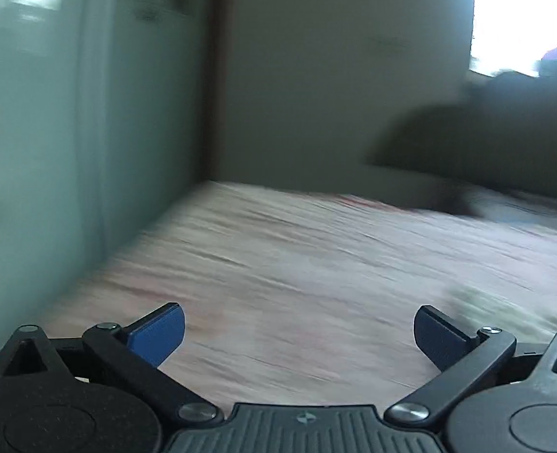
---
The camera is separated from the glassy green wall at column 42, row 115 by 643 millimeters.
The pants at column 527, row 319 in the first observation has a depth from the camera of 357 millimeters.
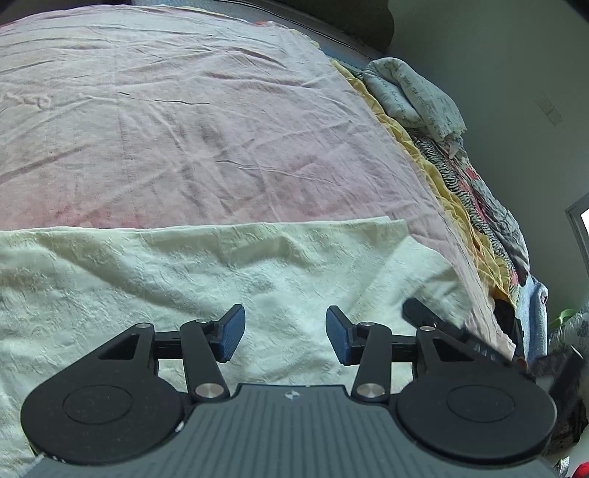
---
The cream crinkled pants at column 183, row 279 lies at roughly 163 millimeters from the camera.
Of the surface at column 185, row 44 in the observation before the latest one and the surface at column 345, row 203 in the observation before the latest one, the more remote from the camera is the surface at column 185, row 44 in the observation before the latest one.
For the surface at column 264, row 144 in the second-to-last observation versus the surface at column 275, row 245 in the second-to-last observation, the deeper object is the surface at column 264, row 144 in the second-to-last observation.
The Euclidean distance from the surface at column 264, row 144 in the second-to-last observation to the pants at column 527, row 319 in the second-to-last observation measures 1389 millimeters.
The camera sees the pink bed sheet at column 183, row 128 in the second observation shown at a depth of 228 millimeters.
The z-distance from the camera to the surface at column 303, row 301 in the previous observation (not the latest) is 448 millimeters.
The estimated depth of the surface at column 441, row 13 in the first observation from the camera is 1264 millimeters.
